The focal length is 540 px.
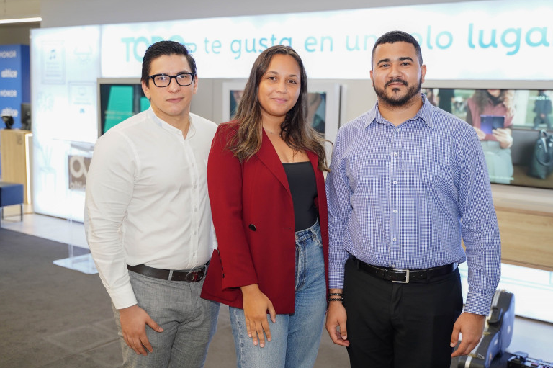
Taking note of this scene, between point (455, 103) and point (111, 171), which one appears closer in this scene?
point (111, 171)

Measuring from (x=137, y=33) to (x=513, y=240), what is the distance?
18.2 feet

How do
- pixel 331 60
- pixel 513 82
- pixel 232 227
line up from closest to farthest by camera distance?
pixel 232 227 < pixel 513 82 < pixel 331 60

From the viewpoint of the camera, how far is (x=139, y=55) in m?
7.43

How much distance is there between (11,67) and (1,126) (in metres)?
1.35

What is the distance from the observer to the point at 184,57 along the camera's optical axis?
6.72ft

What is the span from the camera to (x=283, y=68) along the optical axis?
195 cm

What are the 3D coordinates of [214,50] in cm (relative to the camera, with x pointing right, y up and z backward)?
(-78, 167, -669)

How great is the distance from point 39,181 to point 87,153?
3.38 meters

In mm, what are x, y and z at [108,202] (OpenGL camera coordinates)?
(-600, -64, -1920)

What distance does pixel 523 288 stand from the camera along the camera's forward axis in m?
5.05

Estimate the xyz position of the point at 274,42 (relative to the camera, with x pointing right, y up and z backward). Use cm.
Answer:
(-2, 160, -609)

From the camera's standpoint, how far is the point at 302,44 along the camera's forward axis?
591 centimetres

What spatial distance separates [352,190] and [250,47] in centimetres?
450

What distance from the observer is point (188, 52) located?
6.91 feet

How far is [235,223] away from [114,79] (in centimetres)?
584

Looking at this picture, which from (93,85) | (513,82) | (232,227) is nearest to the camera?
(232,227)

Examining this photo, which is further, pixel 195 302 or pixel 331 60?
pixel 331 60

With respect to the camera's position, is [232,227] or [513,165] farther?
[513,165]

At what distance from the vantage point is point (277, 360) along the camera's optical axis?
191cm

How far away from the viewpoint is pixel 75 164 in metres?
5.76

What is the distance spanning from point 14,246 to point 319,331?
5.62 meters

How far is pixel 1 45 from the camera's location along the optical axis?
1220 cm
